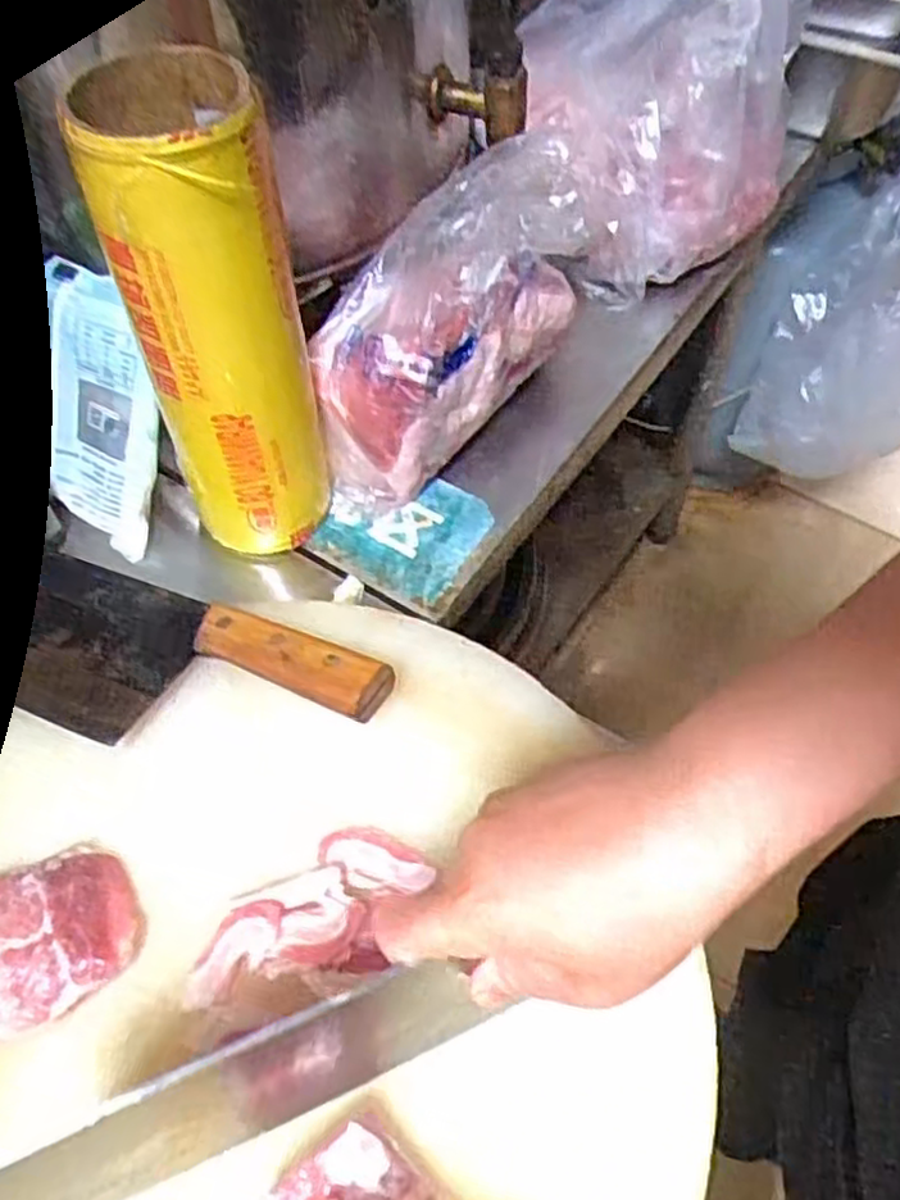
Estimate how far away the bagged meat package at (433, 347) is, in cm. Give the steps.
Edges: (578, 182), (327, 450)
Actual size ≈ 23.3 cm
Size in the image = √((578 − 327)² + (450 − 182)²) = 367 px
Focal length ≈ 900 px
Depth = focal length × actual size / size in the image = 900 × 23.3 / 367 = 57.1 cm
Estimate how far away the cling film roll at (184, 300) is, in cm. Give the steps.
Edges: (139, 51), (301, 543)
Actual size ≈ 27.7 cm
Size in the image = √((301 − 139)² + (543 − 51)²) = 518 px
Depth = focal length × actual size / size in the image = 900 × 27.7 / 518 = 48.1 cm
